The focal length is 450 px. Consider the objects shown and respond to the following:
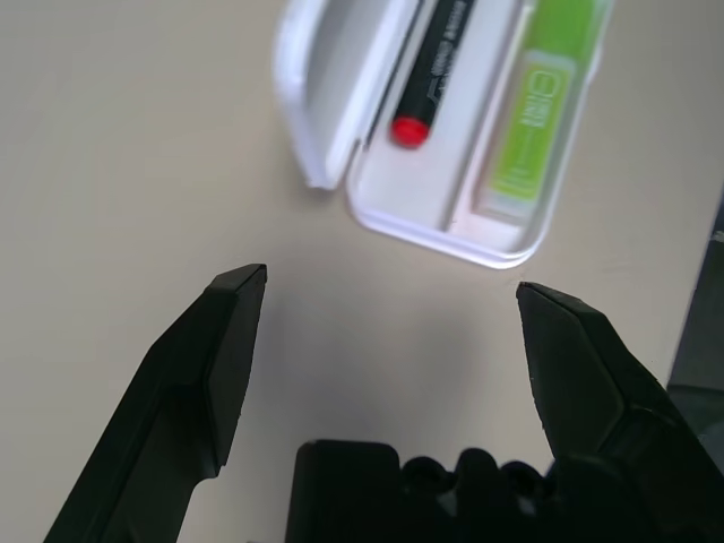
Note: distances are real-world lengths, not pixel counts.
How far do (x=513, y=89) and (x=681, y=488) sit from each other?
0.173 meters

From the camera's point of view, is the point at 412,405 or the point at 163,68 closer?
the point at 412,405

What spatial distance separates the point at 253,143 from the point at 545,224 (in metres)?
0.135

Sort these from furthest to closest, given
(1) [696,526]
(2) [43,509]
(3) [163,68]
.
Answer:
(3) [163,68] > (2) [43,509] > (1) [696,526]

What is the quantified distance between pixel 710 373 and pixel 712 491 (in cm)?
14.5

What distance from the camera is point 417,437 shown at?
0.572 feet

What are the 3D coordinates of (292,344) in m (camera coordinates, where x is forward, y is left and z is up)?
(0.186, 0.028, -0.030)

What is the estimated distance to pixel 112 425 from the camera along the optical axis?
0.223ft

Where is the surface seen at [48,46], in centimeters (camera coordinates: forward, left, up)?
(22.9, 16.1, 11.7)

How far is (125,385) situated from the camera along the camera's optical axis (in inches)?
7.36

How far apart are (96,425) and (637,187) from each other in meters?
0.250

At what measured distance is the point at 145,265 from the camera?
0.650ft

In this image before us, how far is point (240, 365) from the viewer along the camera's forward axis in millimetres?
99

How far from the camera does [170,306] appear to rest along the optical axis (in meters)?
0.193

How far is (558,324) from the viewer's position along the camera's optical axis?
0.101 metres

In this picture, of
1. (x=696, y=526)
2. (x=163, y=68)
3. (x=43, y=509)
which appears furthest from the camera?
(x=163, y=68)

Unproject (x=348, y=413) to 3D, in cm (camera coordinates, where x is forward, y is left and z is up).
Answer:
(17.9, 0.5, -5.6)

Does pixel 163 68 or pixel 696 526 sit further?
pixel 163 68

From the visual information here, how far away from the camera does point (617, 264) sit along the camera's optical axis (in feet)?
0.606

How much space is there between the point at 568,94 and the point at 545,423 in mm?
157

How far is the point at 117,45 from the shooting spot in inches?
8.87

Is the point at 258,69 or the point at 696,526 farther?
the point at 258,69
